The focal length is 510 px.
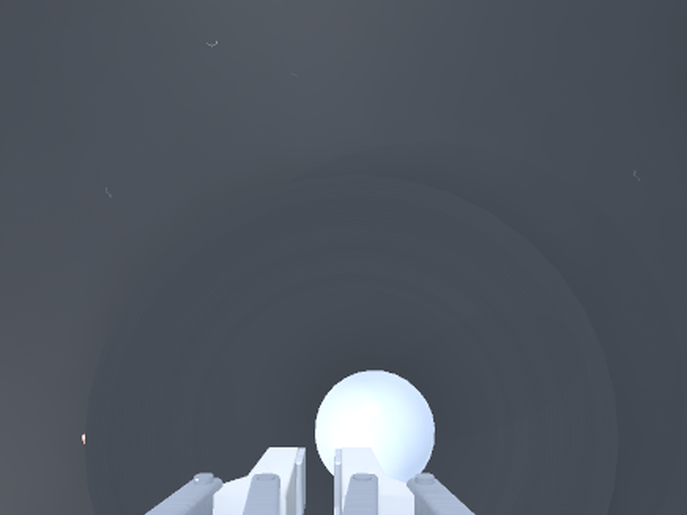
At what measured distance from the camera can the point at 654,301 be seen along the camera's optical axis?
28.0 centimetres

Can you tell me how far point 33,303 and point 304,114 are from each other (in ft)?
0.577

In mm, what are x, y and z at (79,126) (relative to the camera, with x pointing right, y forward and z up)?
(-140, 279, 68)

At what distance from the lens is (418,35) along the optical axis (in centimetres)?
28.9

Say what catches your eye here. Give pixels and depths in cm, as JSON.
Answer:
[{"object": "plate", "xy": [337, 311], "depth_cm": 27.0}, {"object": "ball", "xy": [377, 422], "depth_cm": 21.2}]

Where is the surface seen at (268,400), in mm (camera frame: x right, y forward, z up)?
(-40, 265, -77)

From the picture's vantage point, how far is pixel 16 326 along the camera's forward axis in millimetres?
268

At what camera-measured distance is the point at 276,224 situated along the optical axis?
0.858 feet

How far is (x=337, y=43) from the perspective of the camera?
287 millimetres

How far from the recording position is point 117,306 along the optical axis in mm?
271

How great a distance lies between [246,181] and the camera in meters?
0.279

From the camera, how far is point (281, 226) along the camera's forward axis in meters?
0.262

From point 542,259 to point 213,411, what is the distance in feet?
0.617

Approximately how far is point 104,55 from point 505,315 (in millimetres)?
253
